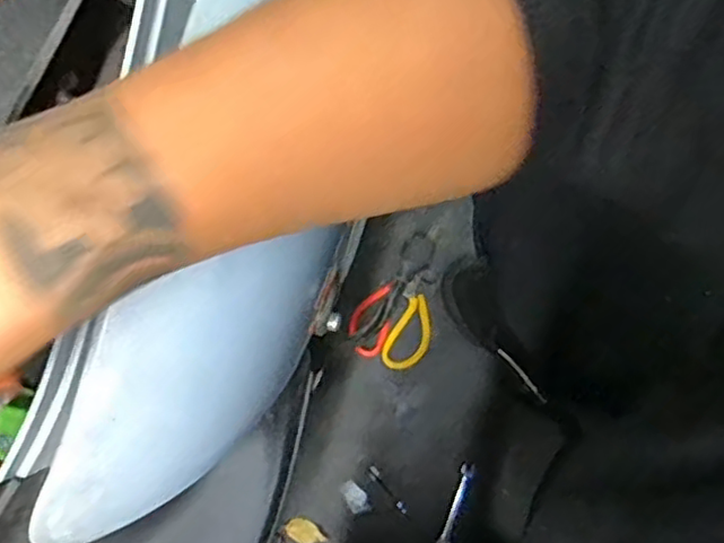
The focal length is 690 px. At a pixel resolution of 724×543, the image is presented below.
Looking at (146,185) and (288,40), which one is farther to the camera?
(288,40)

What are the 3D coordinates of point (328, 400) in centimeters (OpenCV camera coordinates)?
(-4.4, 17.4, 92.8)

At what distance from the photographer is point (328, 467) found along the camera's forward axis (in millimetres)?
912

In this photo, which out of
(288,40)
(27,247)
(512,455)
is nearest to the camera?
(27,247)

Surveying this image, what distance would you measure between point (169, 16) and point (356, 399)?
0.707 meters

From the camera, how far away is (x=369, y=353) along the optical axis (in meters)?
0.935

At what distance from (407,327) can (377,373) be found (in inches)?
2.89

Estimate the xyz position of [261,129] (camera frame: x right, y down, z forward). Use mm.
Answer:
(-30, -43, 210)

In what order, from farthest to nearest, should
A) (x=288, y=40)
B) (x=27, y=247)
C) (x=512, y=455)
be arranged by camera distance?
(x=512, y=455) > (x=288, y=40) > (x=27, y=247)

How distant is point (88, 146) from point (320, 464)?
30.61 inches

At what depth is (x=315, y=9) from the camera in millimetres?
218

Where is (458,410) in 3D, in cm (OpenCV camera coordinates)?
(12.9, 18.5, 90.2)

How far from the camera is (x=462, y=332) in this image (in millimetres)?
912

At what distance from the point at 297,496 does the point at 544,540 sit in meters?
0.624

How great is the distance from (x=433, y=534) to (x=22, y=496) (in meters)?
0.664

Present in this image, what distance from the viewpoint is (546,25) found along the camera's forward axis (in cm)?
23.5

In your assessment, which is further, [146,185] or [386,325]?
[386,325]

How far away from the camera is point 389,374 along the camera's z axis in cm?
93.4

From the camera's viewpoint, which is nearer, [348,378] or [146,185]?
[146,185]

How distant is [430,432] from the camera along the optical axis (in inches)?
35.66

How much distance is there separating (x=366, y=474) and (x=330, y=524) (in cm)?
7.8

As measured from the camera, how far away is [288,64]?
21.4 centimetres

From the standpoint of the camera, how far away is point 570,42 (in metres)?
0.233
